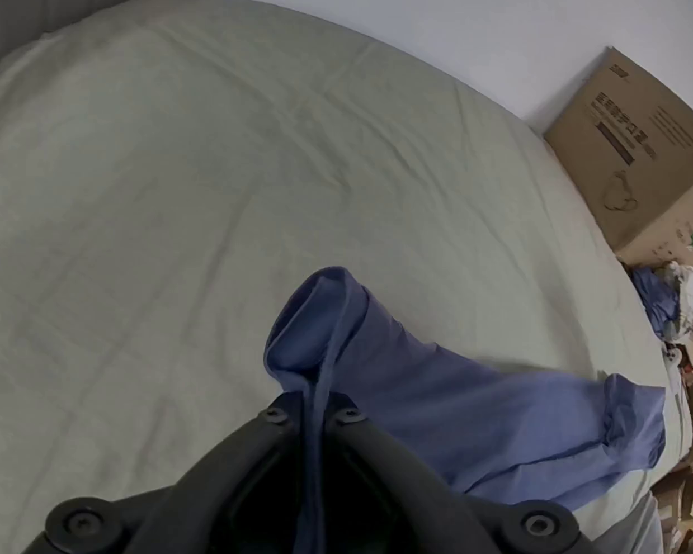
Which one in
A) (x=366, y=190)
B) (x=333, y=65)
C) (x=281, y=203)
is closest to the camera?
(x=281, y=203)

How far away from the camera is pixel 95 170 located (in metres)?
0.218

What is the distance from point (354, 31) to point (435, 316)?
91.1cm

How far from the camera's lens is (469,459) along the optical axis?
8.91 inches

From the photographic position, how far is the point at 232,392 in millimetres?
188

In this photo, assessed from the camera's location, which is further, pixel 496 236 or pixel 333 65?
pixel 333 65

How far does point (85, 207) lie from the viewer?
19.9 centimetres

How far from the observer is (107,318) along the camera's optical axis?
0.172 m

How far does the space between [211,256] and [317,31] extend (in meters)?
0.733

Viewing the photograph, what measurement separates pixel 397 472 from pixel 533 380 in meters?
0.294

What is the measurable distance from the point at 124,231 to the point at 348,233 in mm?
200

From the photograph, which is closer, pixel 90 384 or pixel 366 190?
pixel 90 384

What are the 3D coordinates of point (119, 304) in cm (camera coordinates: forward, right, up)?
(18.0, -15.5, -2.1)

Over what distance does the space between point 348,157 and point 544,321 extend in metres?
0.331

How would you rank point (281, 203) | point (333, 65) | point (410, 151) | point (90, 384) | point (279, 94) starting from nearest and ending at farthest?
point (90, 384), point (281, 203), point (279, 94), point (410, 151), point (333, 65)

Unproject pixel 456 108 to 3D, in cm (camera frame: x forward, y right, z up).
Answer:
(67.2, 27.6, 40.1)

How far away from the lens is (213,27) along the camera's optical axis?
18.20 inches

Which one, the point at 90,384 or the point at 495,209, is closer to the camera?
the point at 90,384

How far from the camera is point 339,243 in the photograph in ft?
0.952

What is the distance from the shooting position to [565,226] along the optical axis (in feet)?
1.922

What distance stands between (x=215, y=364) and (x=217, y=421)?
3.8cm

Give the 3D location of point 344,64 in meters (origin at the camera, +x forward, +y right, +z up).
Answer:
(0.553, 0.005, 0.434)

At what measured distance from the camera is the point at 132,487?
5.10 inches
